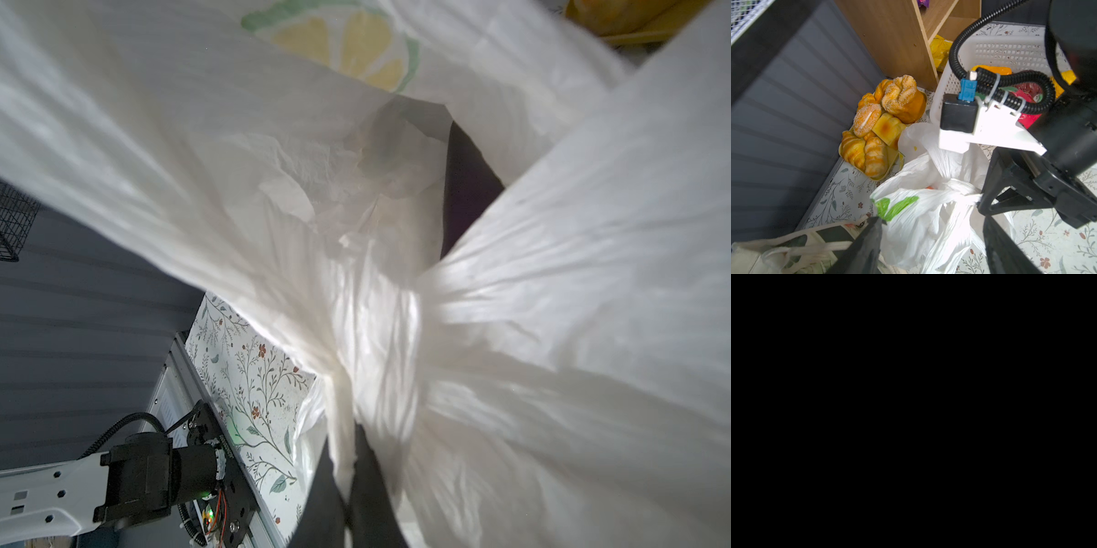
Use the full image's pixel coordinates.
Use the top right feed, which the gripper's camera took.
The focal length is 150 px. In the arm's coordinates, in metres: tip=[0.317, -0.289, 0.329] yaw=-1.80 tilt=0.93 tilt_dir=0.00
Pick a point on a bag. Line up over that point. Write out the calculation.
Bag: at (920, 213)
Spot straight below the gripper: (955, 219)
Error right in the image ≈ -0.028 m
Error up in the image ≈ 0.007 m
Image right, in the arm's axes = (cos(yaw), sin(yaw)) = (cos(-1.80), sin(-1.80)) = (-0.227, -0.974)
Image up, in the arm's axes = (-sin(yaw), cos(yaw)) = (0.974, -0.227)
Move = error right × image right + error up × image up = -0.028 × (-0.227, -0.974) + 0.007 × (0.974, -0.227) = (0.013, 0.026) m
Goal = tip + move = (0.317, -0.289) + (0.013, 0.026) = (0.330, -0.263) m
Length of the move = √(0.013² + 0.026²) = 0.029 m
Lined up before the move (within 0.02 m)? 0.029 ≥ 0.02, so no
